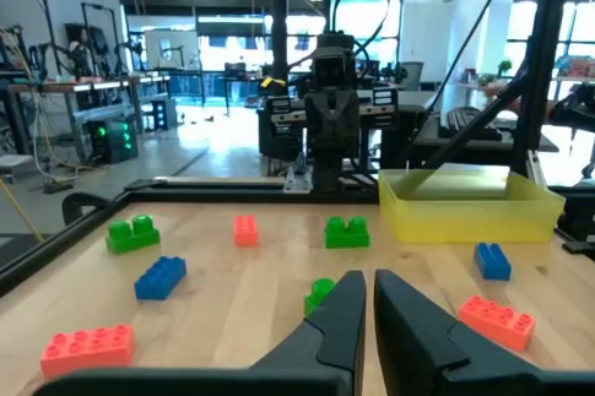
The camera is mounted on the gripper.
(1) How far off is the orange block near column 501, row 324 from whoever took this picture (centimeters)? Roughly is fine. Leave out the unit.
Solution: 37
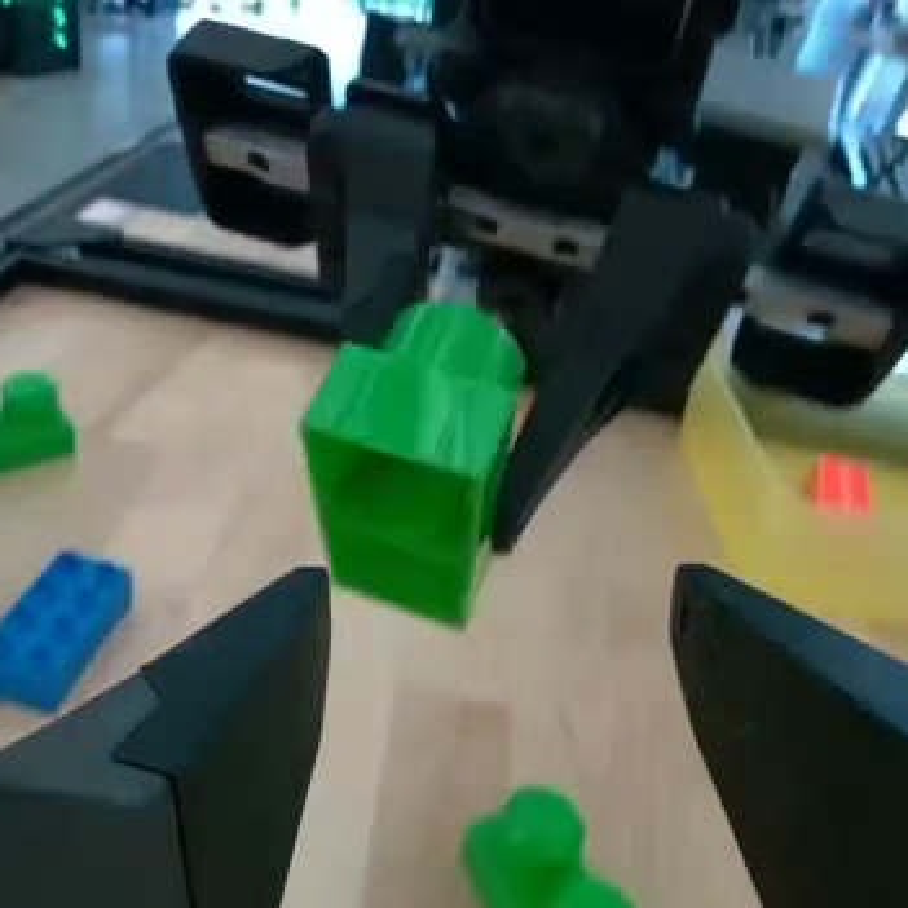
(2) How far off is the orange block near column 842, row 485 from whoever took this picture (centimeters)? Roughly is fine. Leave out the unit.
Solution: 50
